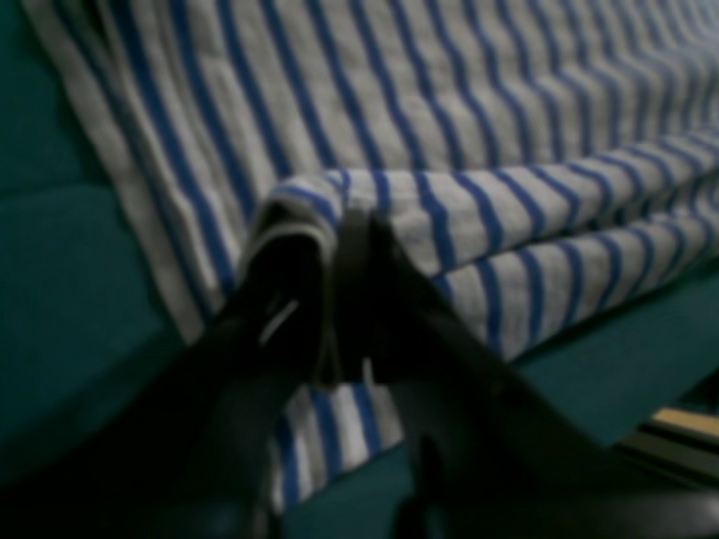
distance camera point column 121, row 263 0.127 metres
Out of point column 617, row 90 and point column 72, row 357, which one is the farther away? point column 617, row 90
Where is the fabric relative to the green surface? On top of it
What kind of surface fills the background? It is a plain, dark green surface.
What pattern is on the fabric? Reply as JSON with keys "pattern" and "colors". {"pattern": "stripes", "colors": ["white", "blue"]}
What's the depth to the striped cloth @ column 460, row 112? 0.169 metres
